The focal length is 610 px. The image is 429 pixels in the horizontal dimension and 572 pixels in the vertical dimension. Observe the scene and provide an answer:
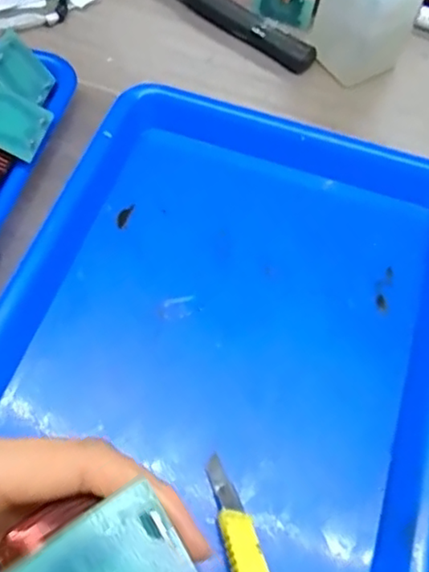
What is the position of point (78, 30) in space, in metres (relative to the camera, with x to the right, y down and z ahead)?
(-0.113, -0.213, 0.494)

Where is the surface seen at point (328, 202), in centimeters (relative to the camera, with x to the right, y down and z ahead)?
(7.5, -5.6, 41.5)

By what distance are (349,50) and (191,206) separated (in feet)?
0.554

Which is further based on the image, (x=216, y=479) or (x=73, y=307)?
(x=73, y=307)

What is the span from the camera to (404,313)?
379 mm

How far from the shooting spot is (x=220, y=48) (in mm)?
489

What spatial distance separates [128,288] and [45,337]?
2.35 inches

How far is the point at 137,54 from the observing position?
1.585 ft

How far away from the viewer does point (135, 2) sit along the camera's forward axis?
506 mm

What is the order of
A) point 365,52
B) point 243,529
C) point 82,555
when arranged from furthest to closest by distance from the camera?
point 365,52 → point 243,529 → point 82,555

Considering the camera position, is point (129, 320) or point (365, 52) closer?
point (129, 320)

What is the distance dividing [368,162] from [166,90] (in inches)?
5.77

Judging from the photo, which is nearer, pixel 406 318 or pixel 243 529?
pixel 243 529

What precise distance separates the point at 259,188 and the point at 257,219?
2.4 centimetres

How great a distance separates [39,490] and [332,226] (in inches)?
11.43

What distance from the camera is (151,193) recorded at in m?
0.412

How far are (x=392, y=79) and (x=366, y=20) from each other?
6.9cm

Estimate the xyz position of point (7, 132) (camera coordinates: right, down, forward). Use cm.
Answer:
(-13.1, -9.8, 37.6)

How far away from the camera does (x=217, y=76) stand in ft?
1.575

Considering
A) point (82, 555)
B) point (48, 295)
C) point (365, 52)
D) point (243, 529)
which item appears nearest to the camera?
point (82, 555)

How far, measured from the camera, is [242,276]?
1.288ft

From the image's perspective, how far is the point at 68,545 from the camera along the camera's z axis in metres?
0.151

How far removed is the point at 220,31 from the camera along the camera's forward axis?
49.6cm
